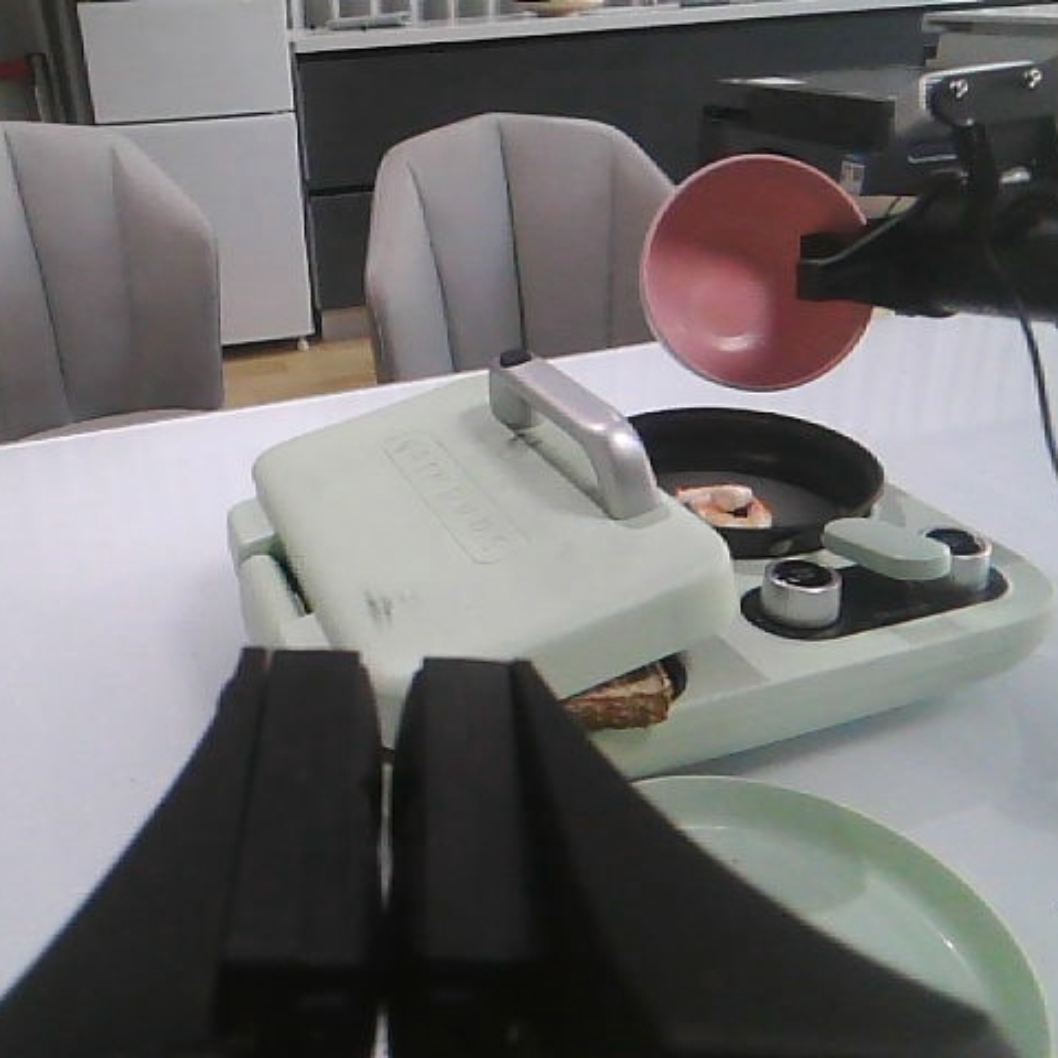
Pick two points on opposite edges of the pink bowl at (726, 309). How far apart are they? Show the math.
Actual size ≈ 12.5 cm
Edge pixels: (745, 155), (761, 388)
Apparent size = √((761 - 745)² + (388 - 155)²) = 234 px
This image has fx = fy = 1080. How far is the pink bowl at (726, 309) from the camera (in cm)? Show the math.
Depth = focal length × actual size / apparent size = 1080 × 12.5 / 234 = 57.7 cm
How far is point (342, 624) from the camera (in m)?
0.454
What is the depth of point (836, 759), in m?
0.501
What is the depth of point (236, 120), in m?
3.228
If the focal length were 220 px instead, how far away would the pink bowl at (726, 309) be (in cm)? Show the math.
Depth = focal length × actual size / apparent size = 220 × 12.5 / 234 = 11.8 cm
